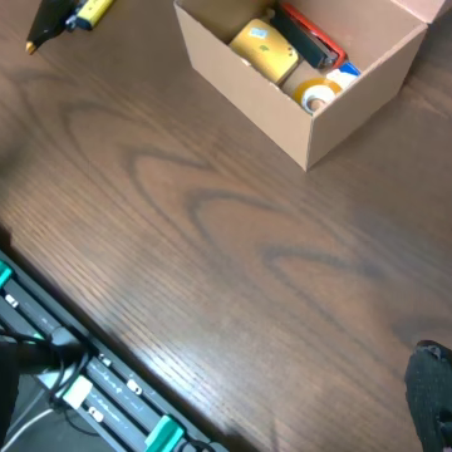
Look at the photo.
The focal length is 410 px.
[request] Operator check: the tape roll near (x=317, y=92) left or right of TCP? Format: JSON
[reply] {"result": "right"}
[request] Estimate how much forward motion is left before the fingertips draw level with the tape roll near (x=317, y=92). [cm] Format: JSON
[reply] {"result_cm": 37.6}
